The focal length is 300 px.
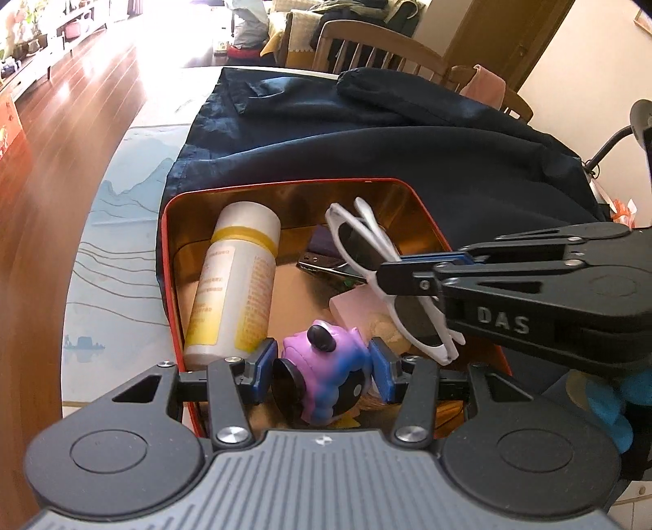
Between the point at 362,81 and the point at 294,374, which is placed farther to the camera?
the point at 362,81

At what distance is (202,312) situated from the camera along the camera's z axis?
0.153m

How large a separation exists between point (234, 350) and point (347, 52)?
1.053 m

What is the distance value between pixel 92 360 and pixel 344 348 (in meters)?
0.170

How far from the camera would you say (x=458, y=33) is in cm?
154.8

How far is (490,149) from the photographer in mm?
384

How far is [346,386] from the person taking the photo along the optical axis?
129 mm

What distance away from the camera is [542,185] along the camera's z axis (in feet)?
1.482

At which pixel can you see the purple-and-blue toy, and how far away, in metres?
(326, 379), 0.125 metres

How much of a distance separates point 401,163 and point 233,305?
248 mm

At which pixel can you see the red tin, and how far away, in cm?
[167, 245], 14.9 cm

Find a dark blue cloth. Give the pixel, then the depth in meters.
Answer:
(408, 143), 0.312 meters

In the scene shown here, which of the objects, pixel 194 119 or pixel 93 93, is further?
pixel 93 93

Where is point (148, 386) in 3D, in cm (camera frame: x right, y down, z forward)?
(-5.5, 3.6, 8.1)

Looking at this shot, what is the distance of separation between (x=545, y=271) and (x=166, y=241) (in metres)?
0.176

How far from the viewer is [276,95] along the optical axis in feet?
1.054

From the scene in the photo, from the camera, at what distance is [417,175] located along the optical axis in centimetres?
32.4

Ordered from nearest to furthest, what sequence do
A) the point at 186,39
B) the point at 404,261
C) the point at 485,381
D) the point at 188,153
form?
the point at 485,381 → the point at 404,261 → the point at 188,153 → the point at 186,39

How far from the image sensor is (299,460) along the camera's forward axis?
0.164 feet

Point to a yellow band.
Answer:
(246,236)

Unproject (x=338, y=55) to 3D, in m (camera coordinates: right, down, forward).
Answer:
(0.053, -0.754, 0.872)
